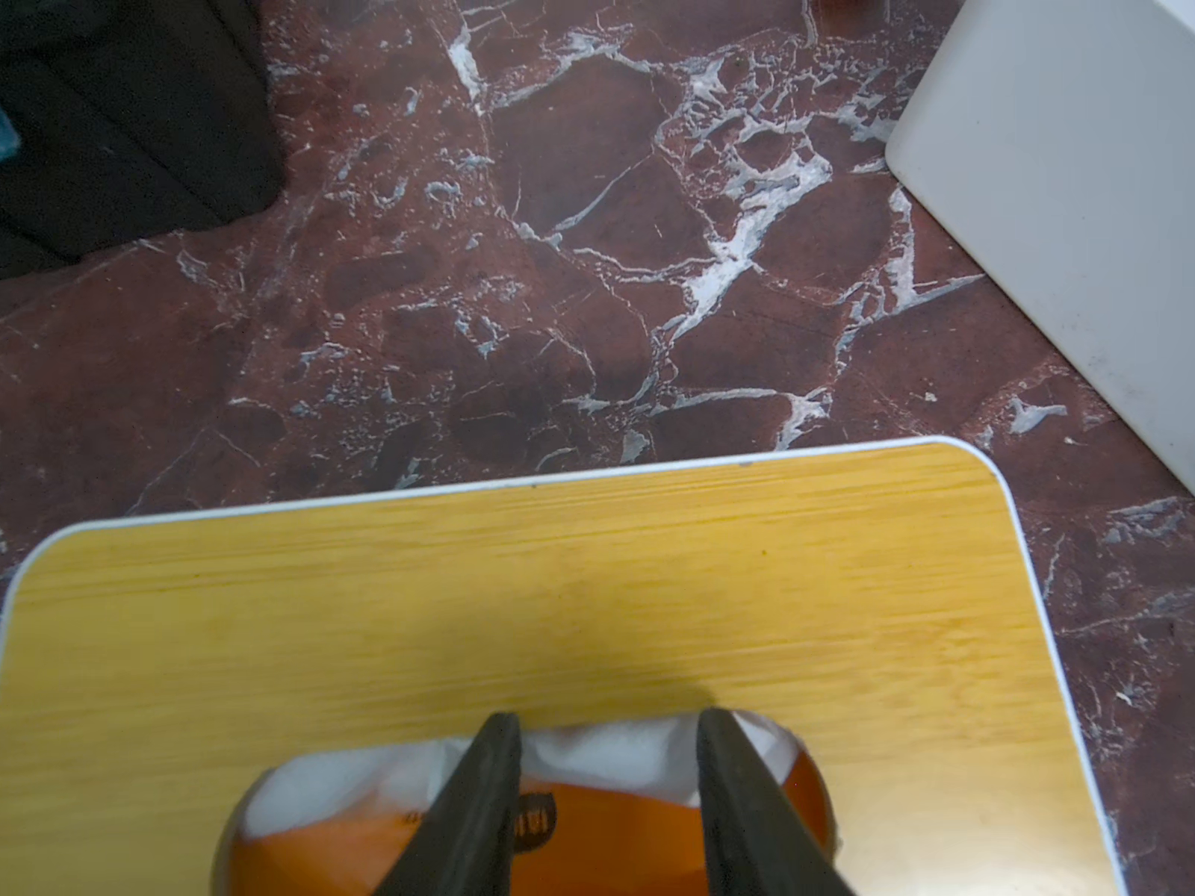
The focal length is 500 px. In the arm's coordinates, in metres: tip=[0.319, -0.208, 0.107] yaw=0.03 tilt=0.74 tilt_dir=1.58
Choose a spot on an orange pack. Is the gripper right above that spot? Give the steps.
Orange pack: pixel (591, 845)
Where the gripper would land: (608, 730)
Offset right in the picture ~ -0.004 m
Offset up in the picture ~ -0.021 m
Picture right, in the arm's axes = (cos(yaw), sin(yaw)) = (cos(0.03), sin(0.03)) = (1.000, 0.030)
Picture up, in the arm's axes = (-sin(yaw), cos(yaw)) = (-0.030, 1.000)
Move = offset right * picture right + offset up * picture up = -0.004 * (1.000, 0.030) + (-0.021) * (-0.030, 1.000) = (-0.003, -0.021) m
Target = tip + move = (0.319, -0.208) + (-0.003, -0.021) = (0.316, -0.229) m
Length of the move = sqrt((-0.003)**2 + (-0.021)**2) = 0.021 m
Lined up (within 0.02 m)? 0.021 >= 0.02, so no
